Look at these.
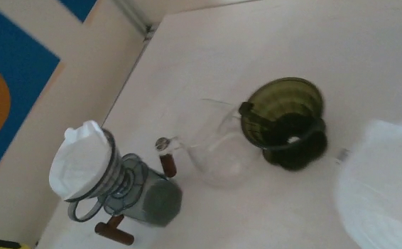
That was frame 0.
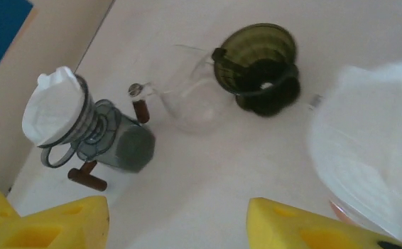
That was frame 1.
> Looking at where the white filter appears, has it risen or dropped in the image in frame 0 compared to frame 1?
dropped
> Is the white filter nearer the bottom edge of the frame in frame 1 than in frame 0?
no
